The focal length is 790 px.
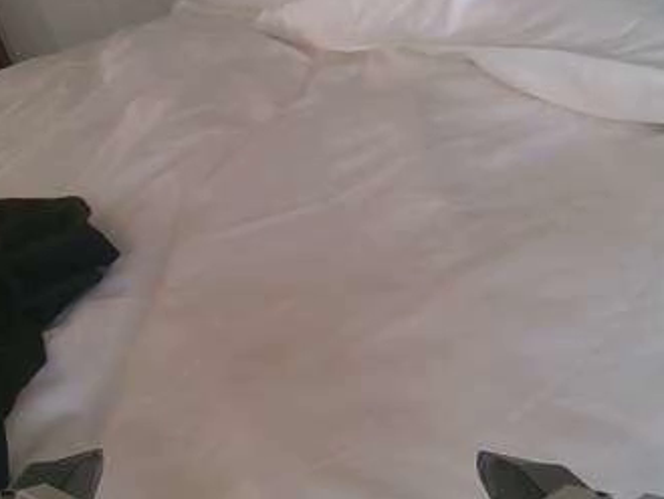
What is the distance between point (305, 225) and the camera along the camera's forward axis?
18.44 inches

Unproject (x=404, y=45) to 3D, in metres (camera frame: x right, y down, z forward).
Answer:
(0.066, -0.190, 0.756)

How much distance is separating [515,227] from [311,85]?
37.4 centimetres

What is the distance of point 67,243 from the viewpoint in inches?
18.78

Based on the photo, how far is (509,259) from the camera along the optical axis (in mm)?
389

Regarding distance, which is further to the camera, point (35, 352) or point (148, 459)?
point (35, 352)

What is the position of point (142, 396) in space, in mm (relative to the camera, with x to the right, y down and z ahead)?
(-90, 70, 366)

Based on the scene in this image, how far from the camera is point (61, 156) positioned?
766 mm

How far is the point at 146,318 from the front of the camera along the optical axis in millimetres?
424

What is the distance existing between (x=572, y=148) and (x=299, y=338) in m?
0.20

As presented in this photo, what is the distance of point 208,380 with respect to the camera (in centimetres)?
36.3

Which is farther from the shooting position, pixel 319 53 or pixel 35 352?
pixel 319 53

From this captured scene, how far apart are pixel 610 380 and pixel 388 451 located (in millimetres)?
88

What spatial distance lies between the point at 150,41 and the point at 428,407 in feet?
3.21

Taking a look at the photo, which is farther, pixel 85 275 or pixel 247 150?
pixel 247 150

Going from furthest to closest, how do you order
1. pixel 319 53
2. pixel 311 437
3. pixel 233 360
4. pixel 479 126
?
pixel 319 53
pixel 479 126
pixel 233 360
pixel 311 437

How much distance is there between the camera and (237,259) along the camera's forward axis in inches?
17.84

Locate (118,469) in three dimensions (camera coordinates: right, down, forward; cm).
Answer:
(-9.2, 9.5, 33.1)

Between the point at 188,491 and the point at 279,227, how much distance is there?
0.20 m

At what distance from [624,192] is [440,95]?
0.23 metres

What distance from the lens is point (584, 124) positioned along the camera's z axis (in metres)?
0.49

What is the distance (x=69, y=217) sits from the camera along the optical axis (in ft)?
1.87

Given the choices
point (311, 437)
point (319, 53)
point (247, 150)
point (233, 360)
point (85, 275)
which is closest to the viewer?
point (311, 437)
